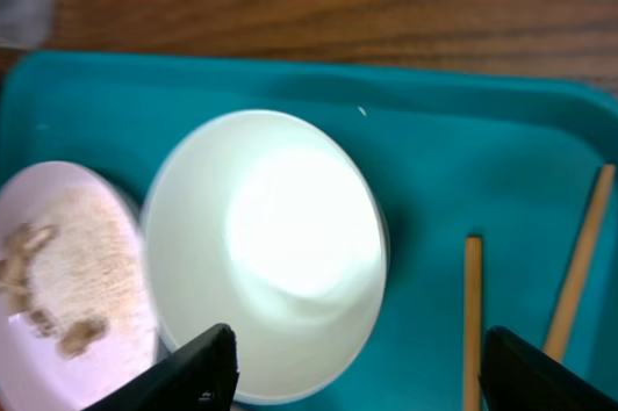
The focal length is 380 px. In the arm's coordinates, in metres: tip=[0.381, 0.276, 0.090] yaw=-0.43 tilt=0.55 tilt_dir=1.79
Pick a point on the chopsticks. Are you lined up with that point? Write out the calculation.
Chopsticks: pixel (472, 325)
Going straight down, the gripper lands at: (425, 281)
Gap right in the image ≈ 0.023 m
Gap up in the image ≈ -0.018 m
Image right, in the arm's axes = (cos(yaw), sin(yaw)) = (cos(-0.43), sin(-0.43)) = (0.909, -0.417)
Image up, in the arm's axes = (-sin(yaw), cos(yaw)) = (0.417, 0.909)
Move = gap right · image right + gap up · image up = 0.023 · (0.909, -0.417) + (-0.018) · (0.417, 0.909) = (0.013, -0.026) m
Target = tip + move = (0.381, 0.276) + (0.013, -0.026) = (0.394, 0.250) m
Length of the move = √(0.013² + (-0.026)²) = 0.029 m
Lined up (within 0.02 m)? 0.029 ≥ 0.02, so no
